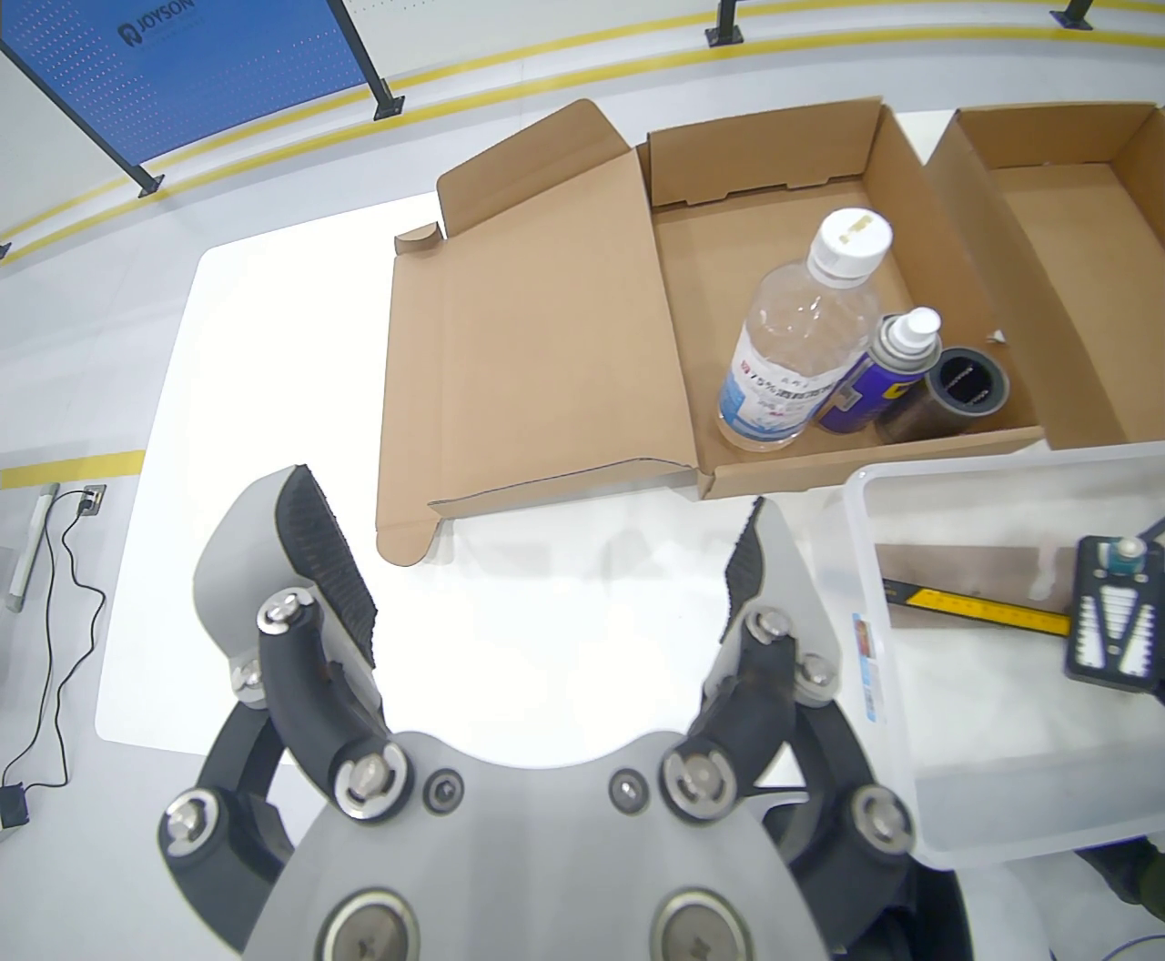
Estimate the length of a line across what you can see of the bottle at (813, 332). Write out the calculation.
Real size ≈ 6.5 cm
Endpoints: (751, 303), (859, 355)
Size in the image = √((859 - 751)² + (355 - 303)²) = 120 px
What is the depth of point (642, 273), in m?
0.340
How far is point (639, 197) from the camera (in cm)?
35.9
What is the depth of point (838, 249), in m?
0.182
